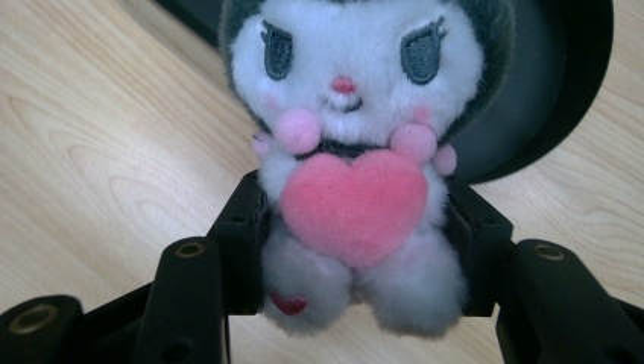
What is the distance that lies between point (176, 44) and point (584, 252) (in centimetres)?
25.7

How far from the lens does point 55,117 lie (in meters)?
0.189

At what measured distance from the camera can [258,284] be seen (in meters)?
0.074

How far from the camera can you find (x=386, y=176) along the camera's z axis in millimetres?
67

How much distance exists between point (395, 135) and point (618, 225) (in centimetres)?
19.0

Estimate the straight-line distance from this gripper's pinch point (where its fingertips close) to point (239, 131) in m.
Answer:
0.098

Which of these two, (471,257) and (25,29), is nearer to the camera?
(471,257)

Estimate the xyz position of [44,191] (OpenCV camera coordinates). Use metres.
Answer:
(-0.158, 0.006, 0.187)

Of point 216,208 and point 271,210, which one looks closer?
point 271,210

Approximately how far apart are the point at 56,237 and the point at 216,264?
180mm

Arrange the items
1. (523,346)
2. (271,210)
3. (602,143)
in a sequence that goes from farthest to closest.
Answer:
(602,143), (271,210), (523,346)

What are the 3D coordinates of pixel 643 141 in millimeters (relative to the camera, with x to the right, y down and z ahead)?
(178, -22, 182)

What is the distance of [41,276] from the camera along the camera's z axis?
18.6 cm

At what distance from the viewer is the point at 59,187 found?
187 millimetres

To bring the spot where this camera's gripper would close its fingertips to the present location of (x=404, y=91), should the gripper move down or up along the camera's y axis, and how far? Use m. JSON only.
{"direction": "up", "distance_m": 0.024}

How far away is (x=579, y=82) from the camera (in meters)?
0.166

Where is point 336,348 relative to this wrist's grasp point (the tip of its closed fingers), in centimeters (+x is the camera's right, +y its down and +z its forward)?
(-0.1, 8.6, 7.0)

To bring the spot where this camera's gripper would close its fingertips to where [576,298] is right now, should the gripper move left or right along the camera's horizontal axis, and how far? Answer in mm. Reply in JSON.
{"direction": "right", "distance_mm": 33}

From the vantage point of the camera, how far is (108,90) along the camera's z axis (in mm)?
188

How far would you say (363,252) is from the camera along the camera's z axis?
0.067m

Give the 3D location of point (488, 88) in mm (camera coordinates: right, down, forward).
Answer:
(34, -19, 68)

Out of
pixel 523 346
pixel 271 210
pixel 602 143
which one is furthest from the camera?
pixel 602 143

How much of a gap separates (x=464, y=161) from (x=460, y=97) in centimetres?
12.5

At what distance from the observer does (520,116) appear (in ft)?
0.596

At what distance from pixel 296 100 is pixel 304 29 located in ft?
0.045

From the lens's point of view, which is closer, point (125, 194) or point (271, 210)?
point (271, 210)

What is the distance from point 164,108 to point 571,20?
22.5 cm
